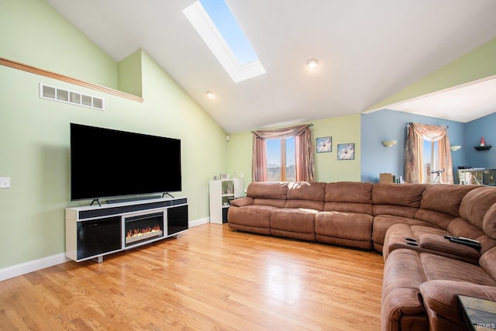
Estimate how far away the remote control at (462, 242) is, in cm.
177.0
